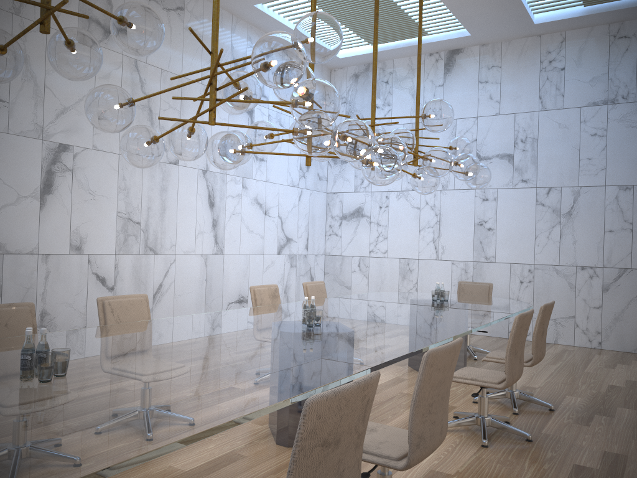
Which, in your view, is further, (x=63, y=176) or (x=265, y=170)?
(x=265, y=170)

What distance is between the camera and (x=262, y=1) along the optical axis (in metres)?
8.11

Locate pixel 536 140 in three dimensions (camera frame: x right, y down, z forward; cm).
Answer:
(356, -161, 901)

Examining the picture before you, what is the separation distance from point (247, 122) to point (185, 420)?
7.55m

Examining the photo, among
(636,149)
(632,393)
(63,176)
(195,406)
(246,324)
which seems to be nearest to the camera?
(195,406)

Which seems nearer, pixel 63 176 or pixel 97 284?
pixel 63 176

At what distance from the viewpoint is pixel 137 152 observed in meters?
3.49

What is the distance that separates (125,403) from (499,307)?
4.83 meters

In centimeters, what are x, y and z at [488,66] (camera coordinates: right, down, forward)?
(292, -295, 946)

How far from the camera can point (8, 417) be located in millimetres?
1866

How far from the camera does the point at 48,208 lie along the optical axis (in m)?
6.12

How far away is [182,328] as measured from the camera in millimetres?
3886

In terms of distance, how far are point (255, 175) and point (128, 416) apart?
7457 millimetres

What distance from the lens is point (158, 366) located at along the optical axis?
8.81 ft

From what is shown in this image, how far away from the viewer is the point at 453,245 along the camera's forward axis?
9706 mm

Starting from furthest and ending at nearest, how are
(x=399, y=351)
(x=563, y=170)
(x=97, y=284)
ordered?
(x=563, y=170) → (x=97, y=284) → (x=399, y=351)

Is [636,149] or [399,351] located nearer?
[399,351]

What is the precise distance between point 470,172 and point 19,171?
467 cm

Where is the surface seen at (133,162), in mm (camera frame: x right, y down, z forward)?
(-1187, -489, 3538)

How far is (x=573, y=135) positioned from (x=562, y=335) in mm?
3162

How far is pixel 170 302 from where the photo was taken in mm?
7666

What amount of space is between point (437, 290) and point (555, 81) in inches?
179

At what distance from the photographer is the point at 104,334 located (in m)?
3.53
